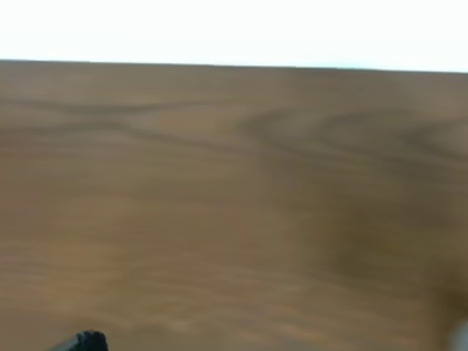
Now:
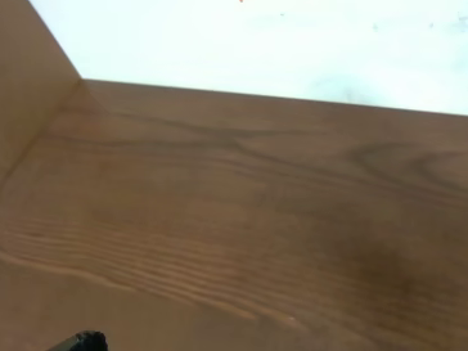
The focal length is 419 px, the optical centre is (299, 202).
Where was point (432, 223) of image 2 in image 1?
[339, 196]
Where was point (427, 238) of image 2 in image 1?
[333, 215]
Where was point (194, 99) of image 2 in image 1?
[68, 74]
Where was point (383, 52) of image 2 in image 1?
[270, 3]
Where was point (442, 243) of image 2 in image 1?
[350, 219]
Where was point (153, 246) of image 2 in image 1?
[21, 254]
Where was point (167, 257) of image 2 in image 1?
[39, 266]
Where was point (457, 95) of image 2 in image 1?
[360, 49]
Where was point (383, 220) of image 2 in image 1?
[285, 198]
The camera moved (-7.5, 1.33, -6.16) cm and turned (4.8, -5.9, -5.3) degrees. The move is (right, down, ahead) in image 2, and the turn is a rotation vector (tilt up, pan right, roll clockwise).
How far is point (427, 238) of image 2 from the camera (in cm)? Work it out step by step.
Same point in image 1: (333, 215)
Lens distortion: small
Corrected for the turn = (333, 215) rotated by (-4.8, 5.9, 5.3) degrees = (374, 256)
Disparity in x = 374 - 427 = -53 px
Pixels from centre = 374 - 299 = 75 px
Depth = (focal length * move right - pixels from centre * move ahead) / disparity = (419 * (-7.5) - 75 * (-6.16)) / (-53) = (-3142.5 - (-462)) / (-53) = -2680.5 / (-53) = 50.6 cm
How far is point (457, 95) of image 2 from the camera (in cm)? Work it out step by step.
Same point in image 1: (360, 49)
Lens distortion: small
Corrected for the turn = (360, 49) rotated by (-4.8, 5.9, 5.3) degrees = (415, 93)
Disparity in x = 415 - 457 = -42 px
Pixels from centre = 415 - 299 = 116 px
Depth = (focal length * move right - pixels from centre * move ahead) / disparity = (419 * (-7.5) - 116 * (-6.16)) / (-42) = (-3142.5 - (-714.56)) / (-42) = -2427.94 / (-42) = 57.8 cm
